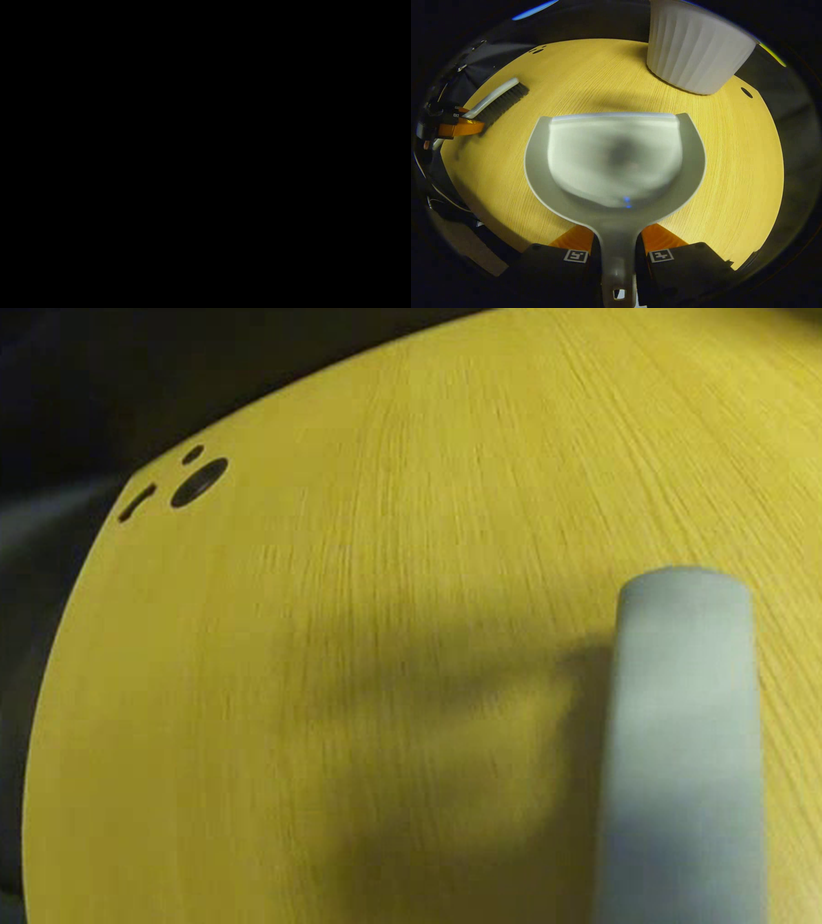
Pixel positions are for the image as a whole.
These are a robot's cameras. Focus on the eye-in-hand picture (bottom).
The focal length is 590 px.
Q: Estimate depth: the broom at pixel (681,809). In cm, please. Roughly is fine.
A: 9 cm
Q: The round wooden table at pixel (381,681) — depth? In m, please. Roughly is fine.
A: 0.20 m
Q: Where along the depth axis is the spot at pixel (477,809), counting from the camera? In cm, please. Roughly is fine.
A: 16 cm
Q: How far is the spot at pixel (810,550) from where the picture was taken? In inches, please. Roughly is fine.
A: 6 in
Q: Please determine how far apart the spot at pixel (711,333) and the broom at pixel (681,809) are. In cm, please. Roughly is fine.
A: 31 cm
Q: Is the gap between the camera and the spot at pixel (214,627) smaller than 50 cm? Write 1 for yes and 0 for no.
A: 1
